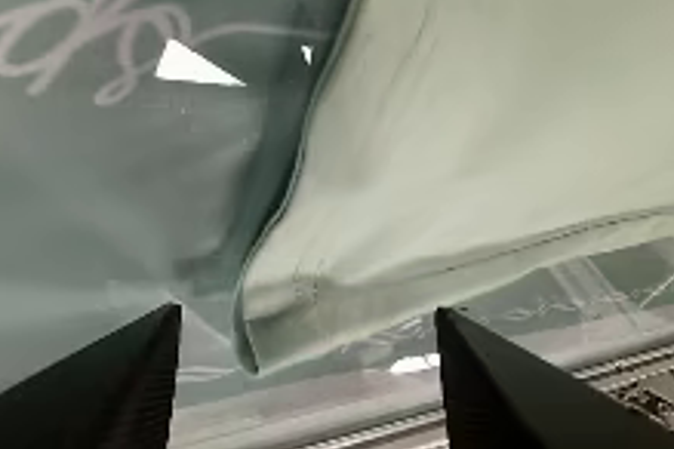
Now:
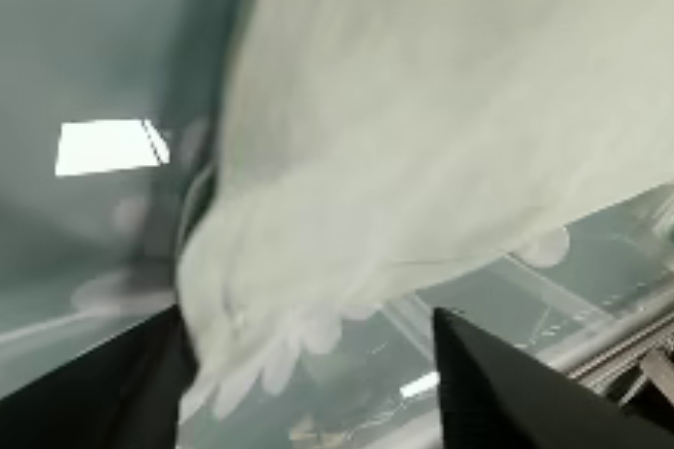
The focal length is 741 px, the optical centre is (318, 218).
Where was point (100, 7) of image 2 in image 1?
out of view
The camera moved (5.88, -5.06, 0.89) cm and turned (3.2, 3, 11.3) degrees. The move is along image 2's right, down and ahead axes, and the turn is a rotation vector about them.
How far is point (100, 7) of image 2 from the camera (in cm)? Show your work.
Same point in image 1: out of view, so can't triangulate
Estimated depth ≈ 11.9 cm
